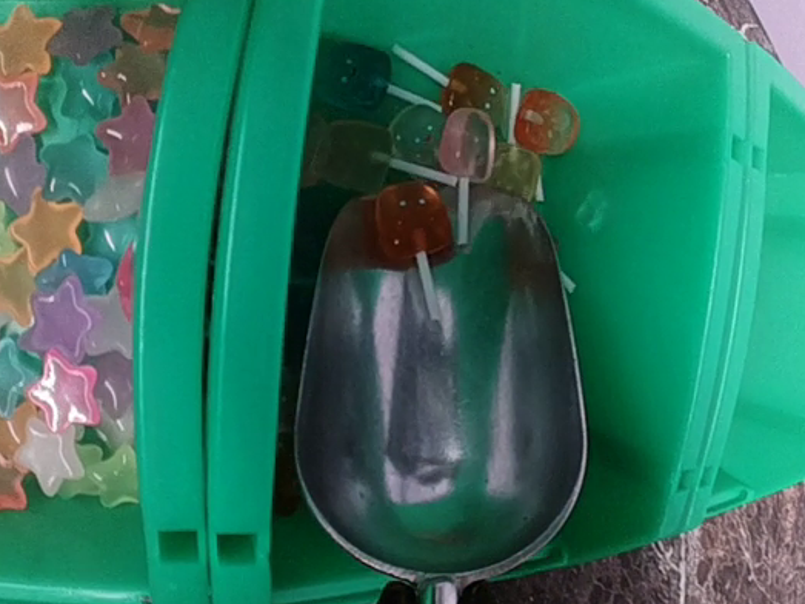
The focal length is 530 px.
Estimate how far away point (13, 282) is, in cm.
11.2
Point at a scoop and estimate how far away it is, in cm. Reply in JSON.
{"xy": [439, 430], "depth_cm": 10.6}
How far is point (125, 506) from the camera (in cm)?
13.2
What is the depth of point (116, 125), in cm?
11.7
